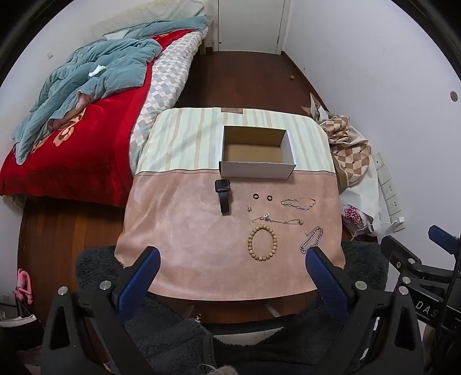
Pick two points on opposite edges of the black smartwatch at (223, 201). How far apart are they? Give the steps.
True size ≈ 8.1 cm
Endpoints: (222, 179), (224, 214)
Apparent size = √((224 − 222)² + (214 − 179)²) = 35 px
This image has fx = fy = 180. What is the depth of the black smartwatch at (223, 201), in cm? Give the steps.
Depth = focal length × true size / apparent size = 180 × 8.1 / 35 = 41.7 cm
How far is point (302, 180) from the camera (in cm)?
46.7
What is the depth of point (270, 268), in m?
0.367
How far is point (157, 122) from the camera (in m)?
0.538
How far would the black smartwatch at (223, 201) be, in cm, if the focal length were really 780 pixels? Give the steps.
Depth = focal length × true size / apparent size = 780 × 8.1 / 35 = 180.5 cm
